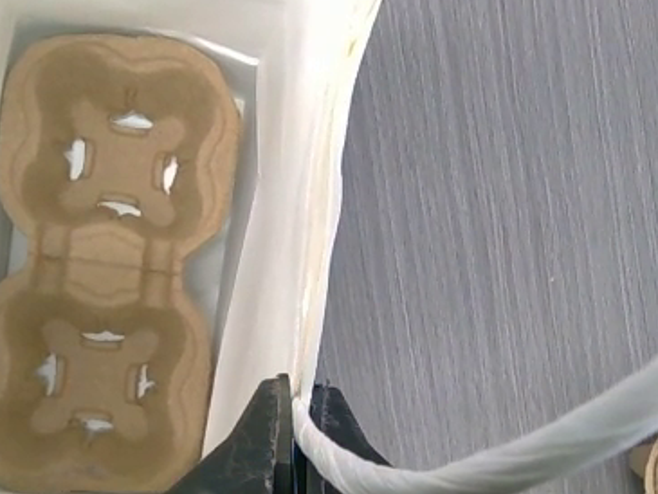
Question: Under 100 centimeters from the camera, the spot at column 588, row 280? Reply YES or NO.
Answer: YES

